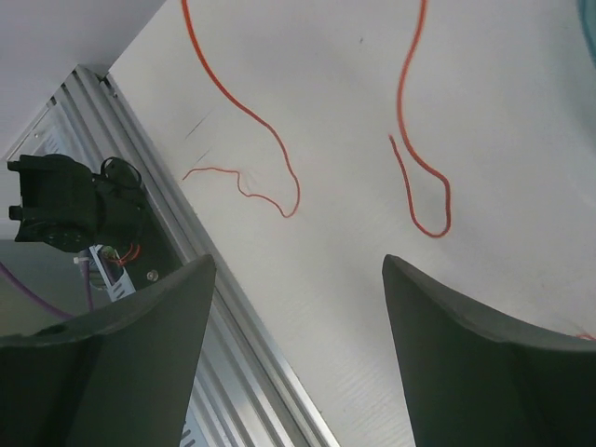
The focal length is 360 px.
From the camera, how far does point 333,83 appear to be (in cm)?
39.3

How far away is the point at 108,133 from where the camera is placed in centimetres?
53.0

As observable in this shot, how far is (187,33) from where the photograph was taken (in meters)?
0.499

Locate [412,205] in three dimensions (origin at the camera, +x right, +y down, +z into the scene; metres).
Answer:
(0.105, -0.021, 0.339)

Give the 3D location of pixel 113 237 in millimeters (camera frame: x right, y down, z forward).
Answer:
(-217, 11, 422)

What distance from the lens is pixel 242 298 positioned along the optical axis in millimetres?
395

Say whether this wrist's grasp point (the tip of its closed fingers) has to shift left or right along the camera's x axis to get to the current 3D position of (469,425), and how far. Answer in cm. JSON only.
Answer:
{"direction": "right", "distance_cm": 3.8}

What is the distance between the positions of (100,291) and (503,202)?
48.9cm

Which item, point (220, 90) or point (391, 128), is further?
point (220, 90)

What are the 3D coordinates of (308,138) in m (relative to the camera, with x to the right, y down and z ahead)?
(0.010, -0.098, 0.394)

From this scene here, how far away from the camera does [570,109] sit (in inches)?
11.82

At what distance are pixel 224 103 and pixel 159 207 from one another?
154 mm

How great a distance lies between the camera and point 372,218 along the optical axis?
351mm

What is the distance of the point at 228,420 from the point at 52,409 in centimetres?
36.3

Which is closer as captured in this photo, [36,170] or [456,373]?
[456,373]

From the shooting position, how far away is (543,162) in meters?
0.301

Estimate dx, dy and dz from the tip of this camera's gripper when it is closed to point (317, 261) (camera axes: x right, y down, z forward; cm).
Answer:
(1.9, 1.6, 21.8)

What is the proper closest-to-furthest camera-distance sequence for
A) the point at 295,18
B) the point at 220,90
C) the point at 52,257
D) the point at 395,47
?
the point at 395,47, the point at 295,18, the point at 220,90, the point at 52,257

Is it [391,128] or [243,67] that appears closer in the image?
[391,128]

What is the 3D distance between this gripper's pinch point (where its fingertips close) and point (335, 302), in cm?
21.4

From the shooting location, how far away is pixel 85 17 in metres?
0.541

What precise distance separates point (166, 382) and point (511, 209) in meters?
0.304

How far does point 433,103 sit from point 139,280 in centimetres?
38.9

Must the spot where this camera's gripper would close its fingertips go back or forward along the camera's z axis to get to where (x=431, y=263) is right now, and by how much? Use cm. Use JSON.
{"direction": "forward", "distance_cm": 17.4}

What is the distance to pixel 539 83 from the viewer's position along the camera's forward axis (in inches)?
12.30

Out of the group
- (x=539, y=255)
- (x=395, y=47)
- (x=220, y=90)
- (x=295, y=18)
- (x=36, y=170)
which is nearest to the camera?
(x=539, y=255)

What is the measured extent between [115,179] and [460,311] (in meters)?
0.497
